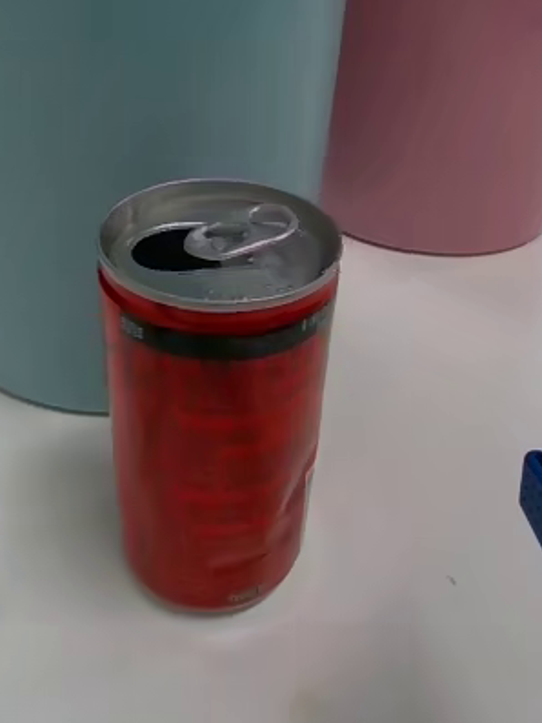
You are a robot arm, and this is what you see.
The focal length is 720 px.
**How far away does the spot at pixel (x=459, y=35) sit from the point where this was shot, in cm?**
Maybe 27.7 cm.

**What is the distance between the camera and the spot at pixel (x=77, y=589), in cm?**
Looks like 20.2 cm.

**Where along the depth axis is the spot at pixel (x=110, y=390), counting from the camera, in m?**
0.164 m, roughly.

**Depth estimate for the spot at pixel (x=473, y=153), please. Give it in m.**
0.313 m.

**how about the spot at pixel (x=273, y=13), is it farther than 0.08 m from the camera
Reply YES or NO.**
YES

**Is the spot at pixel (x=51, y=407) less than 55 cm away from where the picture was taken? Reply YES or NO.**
YES

